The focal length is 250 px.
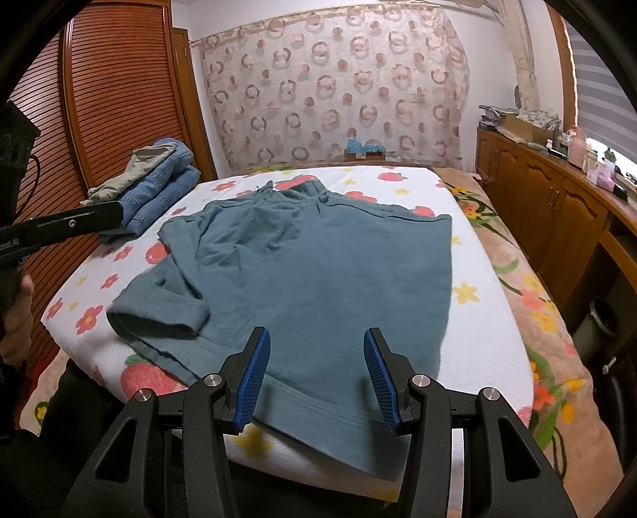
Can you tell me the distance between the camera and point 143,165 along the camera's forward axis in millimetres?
397

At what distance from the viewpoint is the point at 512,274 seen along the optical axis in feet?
1.65

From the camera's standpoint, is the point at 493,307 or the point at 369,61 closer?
the point at 493,307

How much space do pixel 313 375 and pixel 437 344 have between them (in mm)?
88

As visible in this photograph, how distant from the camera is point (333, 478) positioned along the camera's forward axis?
0.11 metres

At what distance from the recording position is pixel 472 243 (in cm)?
25.8

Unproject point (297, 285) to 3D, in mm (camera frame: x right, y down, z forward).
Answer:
(-18, 9, 230)

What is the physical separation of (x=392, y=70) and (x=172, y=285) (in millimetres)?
2150

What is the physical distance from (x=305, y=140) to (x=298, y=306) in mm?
2143

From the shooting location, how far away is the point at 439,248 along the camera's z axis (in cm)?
24.8

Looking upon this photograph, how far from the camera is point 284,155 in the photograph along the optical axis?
2109 mm

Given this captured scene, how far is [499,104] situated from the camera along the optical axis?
1.32 metres

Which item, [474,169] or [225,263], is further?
[474,169]

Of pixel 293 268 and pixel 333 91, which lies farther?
pixel 333 91

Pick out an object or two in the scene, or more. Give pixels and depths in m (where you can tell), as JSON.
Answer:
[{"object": "rolled hem", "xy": [159, 314], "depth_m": 0.174}, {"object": "slatted wardrobe door", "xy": [119, 99]}]

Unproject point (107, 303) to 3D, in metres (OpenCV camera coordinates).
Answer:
(-0.283, 0.039, 0.254)

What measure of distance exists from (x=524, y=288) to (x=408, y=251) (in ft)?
1.49

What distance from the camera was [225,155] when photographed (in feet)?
7.26
